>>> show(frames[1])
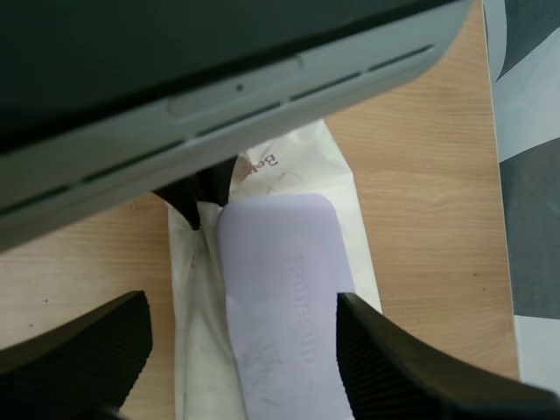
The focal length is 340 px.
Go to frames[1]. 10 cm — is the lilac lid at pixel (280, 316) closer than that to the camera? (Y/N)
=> N
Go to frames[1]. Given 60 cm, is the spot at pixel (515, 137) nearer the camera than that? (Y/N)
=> Y
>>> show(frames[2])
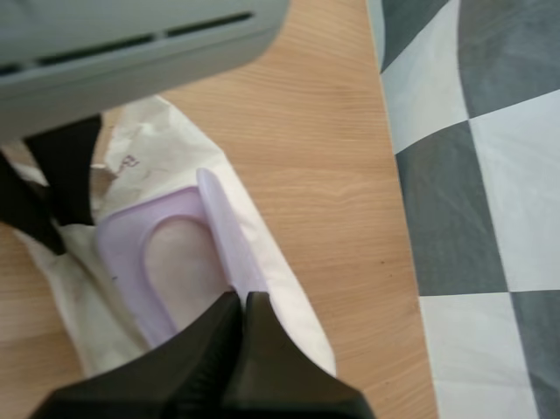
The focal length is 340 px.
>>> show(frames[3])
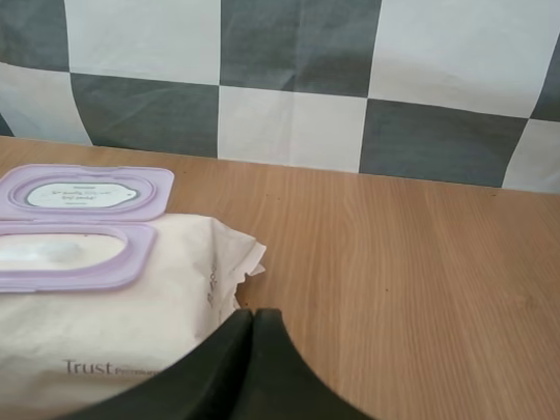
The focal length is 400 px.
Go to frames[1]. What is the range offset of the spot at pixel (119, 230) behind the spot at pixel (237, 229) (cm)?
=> 4.6 cm
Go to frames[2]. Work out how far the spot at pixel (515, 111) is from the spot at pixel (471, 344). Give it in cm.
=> 20.9 cm
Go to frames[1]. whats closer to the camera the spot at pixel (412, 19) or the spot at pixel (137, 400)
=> The spot at pixel (412, 19)
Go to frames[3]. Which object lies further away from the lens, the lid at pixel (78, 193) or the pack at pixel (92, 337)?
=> The lid
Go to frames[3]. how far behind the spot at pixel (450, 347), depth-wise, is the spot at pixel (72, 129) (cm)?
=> 21.6 cm
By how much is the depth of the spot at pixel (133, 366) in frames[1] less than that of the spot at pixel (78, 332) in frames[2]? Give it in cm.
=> 5.7 cm
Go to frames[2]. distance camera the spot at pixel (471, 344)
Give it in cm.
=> 30.6 cm
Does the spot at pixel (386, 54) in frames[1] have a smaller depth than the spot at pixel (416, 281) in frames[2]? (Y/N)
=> Y
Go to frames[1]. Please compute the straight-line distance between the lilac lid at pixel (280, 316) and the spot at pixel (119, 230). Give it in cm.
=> 11.3 cm
